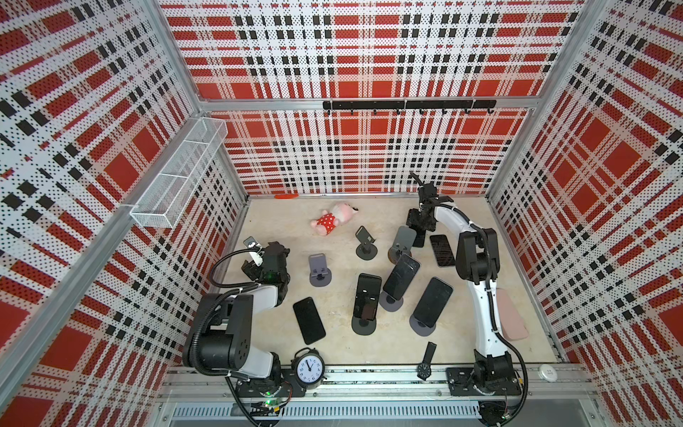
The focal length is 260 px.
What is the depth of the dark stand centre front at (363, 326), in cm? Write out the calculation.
Physical size ≈ 8.6 cm
Edges: (350, 324), (376, 328)
Apparent size = √((376 - 350)² + (328 - 324)²) = 26 px
Depth = focal length · physical size / apparent size = 260 · 8.6 / 26 = 86.0 cm
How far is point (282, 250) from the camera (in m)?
0.736
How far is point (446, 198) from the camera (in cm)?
85.2
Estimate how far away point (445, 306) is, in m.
0.772
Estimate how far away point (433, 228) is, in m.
1.010
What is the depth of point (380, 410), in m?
0.711
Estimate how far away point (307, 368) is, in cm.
74.7
